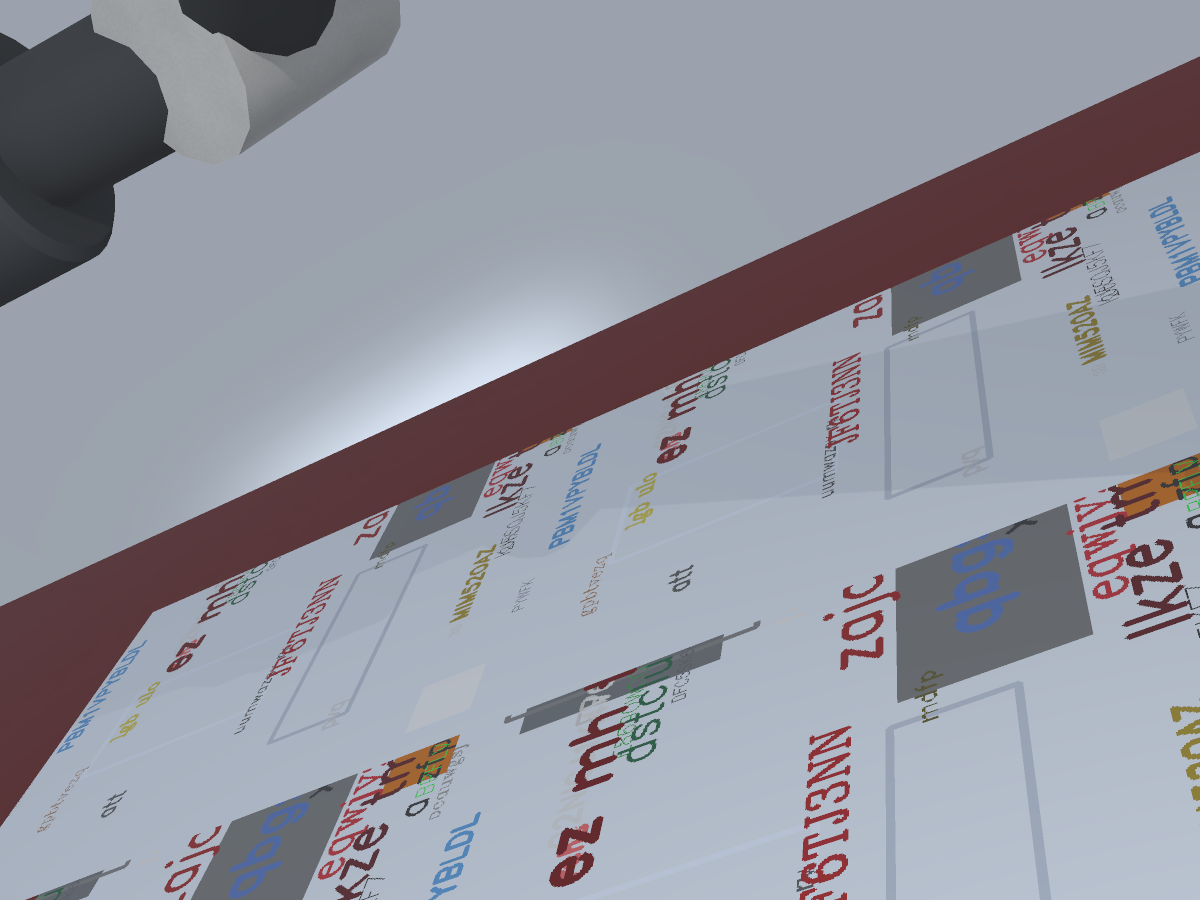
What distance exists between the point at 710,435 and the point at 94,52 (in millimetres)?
575

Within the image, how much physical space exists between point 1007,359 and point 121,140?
20.78 inches

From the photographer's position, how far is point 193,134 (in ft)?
1.402

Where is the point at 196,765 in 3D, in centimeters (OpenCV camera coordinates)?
(-21.9, 17.1, 92.7)

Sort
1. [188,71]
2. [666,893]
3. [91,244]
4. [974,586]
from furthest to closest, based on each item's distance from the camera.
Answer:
1. [974,586]
2. [666,893]
3. [91,244]
4. [188,71]

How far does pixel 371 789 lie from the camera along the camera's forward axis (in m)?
0.796

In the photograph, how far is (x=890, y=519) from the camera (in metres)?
0.766

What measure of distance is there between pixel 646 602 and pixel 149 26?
46.3 centimetres

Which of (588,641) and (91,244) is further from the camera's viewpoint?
(588,641)

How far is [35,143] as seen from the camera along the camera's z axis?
1.422ft

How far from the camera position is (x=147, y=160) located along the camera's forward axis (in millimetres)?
445

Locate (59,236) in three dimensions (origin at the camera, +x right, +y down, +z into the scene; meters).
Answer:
(-0.141, -0.056, 0.446)

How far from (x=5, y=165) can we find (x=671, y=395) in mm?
644

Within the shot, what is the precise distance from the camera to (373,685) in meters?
0.899

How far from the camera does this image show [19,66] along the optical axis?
17.17 inches

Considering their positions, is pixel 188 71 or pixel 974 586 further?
pixel 974 586

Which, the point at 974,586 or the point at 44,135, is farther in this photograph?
the point at 974,586

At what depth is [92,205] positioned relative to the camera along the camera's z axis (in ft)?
1.534

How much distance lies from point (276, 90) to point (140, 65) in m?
0.037

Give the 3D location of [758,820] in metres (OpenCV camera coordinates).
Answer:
(0.057, 0.134, 0.619)

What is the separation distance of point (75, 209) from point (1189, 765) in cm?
36.8

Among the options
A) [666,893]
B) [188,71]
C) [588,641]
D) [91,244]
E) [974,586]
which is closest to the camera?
[188,71]

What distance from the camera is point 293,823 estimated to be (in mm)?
807
